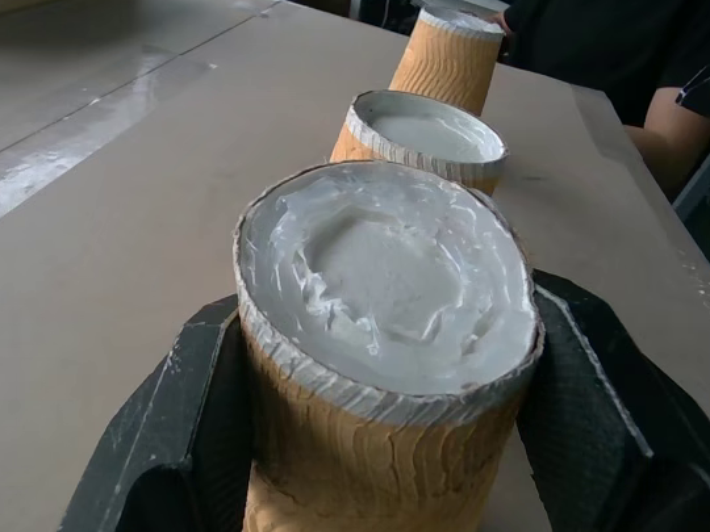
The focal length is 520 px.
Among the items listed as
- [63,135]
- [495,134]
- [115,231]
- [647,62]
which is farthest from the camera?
[647,62]

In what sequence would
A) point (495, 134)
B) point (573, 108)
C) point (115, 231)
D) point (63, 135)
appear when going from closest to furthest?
1. point (495, 134)
2. point (115, 231)
3. point (63, 135)
4. point (573, 108)

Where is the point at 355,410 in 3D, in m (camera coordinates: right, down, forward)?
(0.000, 0.019, 0.066)

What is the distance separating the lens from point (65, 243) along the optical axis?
213 mm

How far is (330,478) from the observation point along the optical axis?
0.074 metres

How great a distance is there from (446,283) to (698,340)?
0.777ft

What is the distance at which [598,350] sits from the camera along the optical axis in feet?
0.226

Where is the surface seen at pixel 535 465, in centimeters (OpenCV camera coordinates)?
(2.8, 3.1, 7.9)

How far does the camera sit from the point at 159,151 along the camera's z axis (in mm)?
290

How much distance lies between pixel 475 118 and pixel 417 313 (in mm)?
122

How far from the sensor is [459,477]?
0.076 m

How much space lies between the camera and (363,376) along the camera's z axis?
0.067 metres

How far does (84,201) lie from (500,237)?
0.213 m

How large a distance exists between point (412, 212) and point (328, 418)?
0.150ft

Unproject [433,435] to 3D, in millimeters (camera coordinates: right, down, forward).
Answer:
(10, 22, 68)

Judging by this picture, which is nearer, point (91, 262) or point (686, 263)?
point (91, 262)

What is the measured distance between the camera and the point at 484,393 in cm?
6.8

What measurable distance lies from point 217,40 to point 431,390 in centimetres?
46.7

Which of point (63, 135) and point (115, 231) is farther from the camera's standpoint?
point (63, 135)

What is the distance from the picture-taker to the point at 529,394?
0.085 meters

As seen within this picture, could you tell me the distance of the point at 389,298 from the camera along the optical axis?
81mm

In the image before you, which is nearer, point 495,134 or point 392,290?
point 392,290

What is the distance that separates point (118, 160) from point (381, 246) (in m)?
0.231
